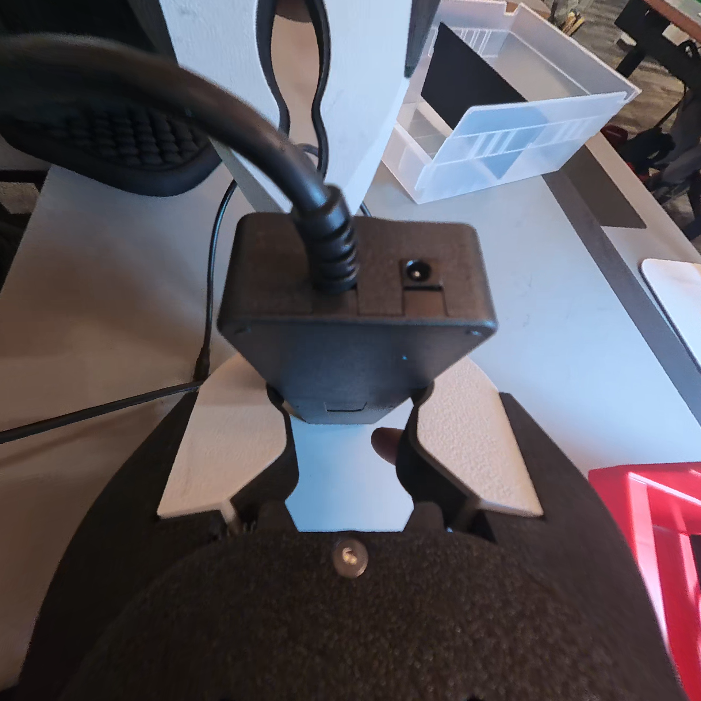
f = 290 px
the black chair at (106,140) distance from lens - 255 mm
the spot at pixel (607,267) distance from lens - 353 mm
the spot at pixel (577,500) distance from lens - 62 mm
the spot at pixel (545,271) distance from lens - 327 mm
the spot at pixel (244,63) distance from lens - 77 mm
